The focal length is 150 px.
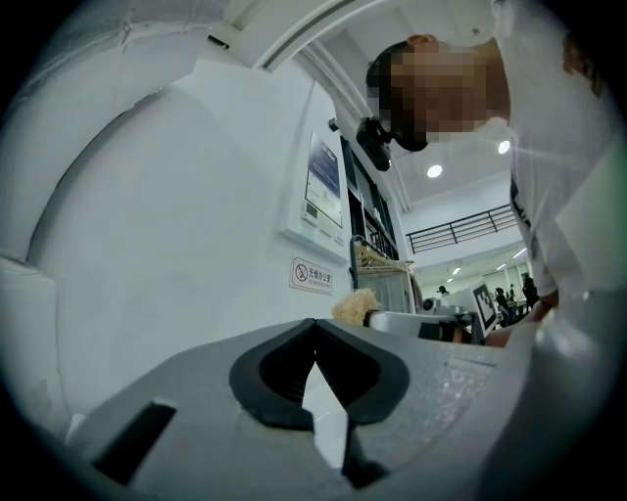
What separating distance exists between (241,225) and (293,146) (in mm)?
581

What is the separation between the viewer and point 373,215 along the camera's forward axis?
2.582 m

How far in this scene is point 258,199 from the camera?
471mm

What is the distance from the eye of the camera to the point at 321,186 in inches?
29.50

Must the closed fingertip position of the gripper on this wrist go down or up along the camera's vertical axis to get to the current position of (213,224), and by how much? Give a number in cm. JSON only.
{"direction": "up", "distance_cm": 11.1}

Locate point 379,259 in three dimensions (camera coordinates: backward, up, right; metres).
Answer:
(-0.946, -0.088, 0.446)

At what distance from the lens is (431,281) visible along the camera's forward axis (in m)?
5.044

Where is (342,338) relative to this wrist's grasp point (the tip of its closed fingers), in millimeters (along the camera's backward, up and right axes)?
(34, 1, 9)

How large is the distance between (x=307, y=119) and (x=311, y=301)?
1.219 meters

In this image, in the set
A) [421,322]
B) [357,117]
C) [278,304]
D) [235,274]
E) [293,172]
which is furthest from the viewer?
[357,117]

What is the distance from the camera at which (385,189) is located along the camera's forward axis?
447.2 centimetres

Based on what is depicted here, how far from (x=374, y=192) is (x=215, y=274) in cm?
470.5

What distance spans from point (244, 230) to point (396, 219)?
17.334 feet

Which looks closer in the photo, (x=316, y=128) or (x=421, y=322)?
(x=421, y=322)

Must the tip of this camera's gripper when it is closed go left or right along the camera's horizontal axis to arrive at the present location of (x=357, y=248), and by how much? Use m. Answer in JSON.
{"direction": "right", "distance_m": 0.273}

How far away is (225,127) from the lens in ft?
1.315

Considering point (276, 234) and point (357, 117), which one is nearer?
point (276, 234)

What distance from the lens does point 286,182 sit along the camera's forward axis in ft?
1.973

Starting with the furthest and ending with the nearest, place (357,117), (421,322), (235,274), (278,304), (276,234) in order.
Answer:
1. (357,117)
2. (276,234)
3. (278,304)
4. (235,274)
5. (421,322)

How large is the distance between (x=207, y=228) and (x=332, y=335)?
0.379 m

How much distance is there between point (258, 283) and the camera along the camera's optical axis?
0.404 metres

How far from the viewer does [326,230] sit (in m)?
0.675

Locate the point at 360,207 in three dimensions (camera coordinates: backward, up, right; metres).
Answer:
(-2.152, 0.593, 0.706)

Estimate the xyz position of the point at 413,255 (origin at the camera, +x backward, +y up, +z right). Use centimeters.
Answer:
(-469.4, -32.8, 358.9)

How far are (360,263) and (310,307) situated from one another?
58.4 centimetres

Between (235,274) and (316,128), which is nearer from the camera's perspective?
(235,274)

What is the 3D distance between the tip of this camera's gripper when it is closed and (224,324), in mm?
321
